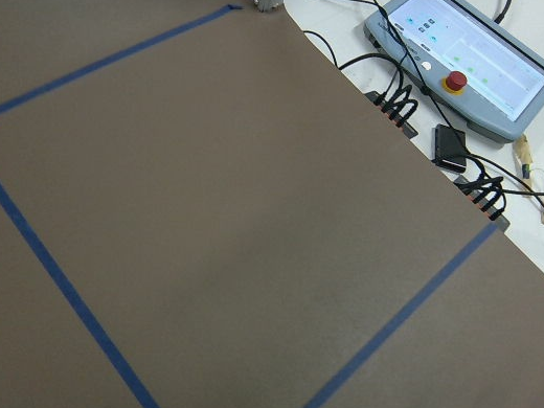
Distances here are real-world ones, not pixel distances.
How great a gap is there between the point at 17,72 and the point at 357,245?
39.0 cm

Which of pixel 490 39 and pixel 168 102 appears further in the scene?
pixel 490 39

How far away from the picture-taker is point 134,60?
0.529 m

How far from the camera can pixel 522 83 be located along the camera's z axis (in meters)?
0.801

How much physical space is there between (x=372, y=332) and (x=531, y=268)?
0.211m

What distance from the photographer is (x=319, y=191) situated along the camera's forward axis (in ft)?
1.681

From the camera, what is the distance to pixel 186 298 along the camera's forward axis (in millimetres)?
425

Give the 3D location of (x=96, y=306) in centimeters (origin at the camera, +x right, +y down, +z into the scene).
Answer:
(-14.7, 8.6, 40.3)

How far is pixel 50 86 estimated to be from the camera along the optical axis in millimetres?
487

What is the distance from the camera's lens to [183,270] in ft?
1.432

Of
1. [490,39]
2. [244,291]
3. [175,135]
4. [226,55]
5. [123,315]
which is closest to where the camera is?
[123,315]

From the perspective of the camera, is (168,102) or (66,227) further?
(168,102)

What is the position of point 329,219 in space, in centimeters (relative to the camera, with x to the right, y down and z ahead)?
(5.9, 1.6, 50.1)

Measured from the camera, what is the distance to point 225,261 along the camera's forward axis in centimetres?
45.1

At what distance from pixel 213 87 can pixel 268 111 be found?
0.067 meters

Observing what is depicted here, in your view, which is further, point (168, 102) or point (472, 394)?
point (168, 102)

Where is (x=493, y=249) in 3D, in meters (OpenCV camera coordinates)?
(0.240, 0.049, 0.536)

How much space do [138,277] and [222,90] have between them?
0.234 m

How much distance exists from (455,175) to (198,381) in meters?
0.482

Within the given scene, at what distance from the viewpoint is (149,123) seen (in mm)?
497

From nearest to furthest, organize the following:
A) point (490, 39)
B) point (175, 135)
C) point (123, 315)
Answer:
point (123, 315), point (175, 135), point (490, 39)

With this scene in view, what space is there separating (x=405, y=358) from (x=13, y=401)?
331 mm

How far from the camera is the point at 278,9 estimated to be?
61.5cm
